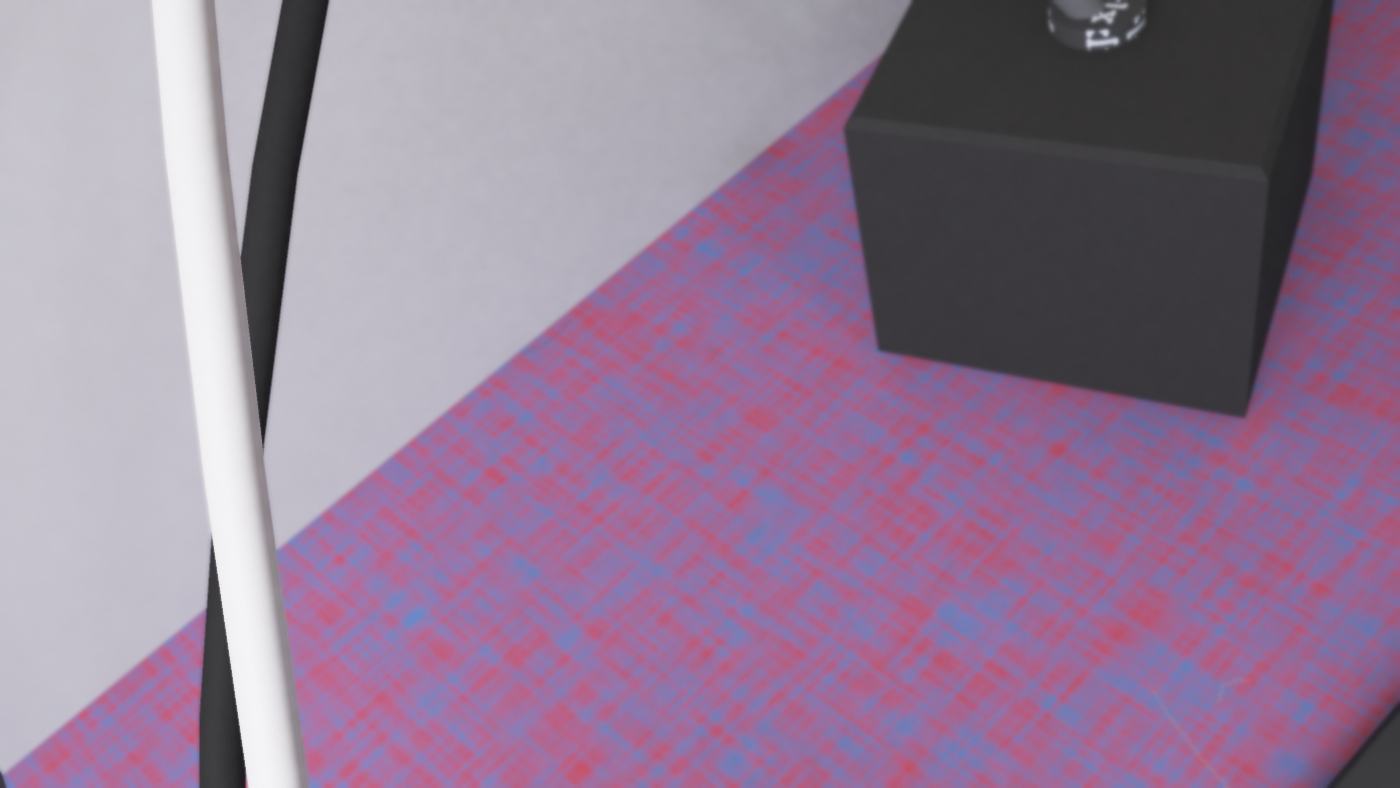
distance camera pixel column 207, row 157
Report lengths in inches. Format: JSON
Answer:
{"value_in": 5.7}
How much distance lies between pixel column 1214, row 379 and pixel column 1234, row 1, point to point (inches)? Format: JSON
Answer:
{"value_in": 3.3}
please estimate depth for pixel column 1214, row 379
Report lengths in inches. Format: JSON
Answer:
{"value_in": 14.4}
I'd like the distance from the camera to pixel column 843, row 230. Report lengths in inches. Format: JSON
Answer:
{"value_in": 17.4}
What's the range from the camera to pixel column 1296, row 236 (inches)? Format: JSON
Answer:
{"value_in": 16.1}
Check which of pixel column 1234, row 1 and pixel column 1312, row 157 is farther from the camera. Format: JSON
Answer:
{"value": "pixel column 1312, row 157"}
